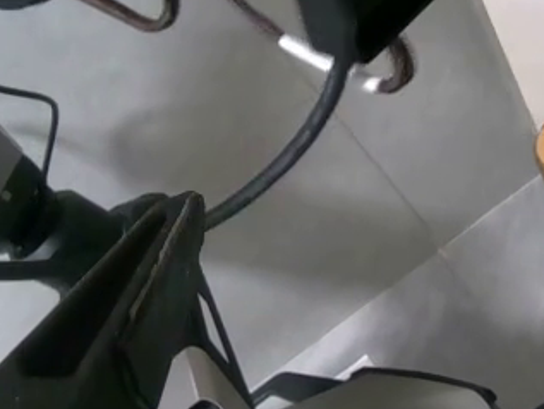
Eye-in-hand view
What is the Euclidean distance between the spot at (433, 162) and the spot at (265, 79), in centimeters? Around 29.7 centimeters, point to point.
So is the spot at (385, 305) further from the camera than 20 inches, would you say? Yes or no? yes
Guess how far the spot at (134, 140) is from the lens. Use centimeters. Depth: 73.6 centimeters.
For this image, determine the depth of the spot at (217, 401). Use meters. It's about 0.425 meters away.
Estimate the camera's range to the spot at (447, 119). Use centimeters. 79.2 centimeters from the camera.
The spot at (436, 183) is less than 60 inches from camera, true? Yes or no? yes
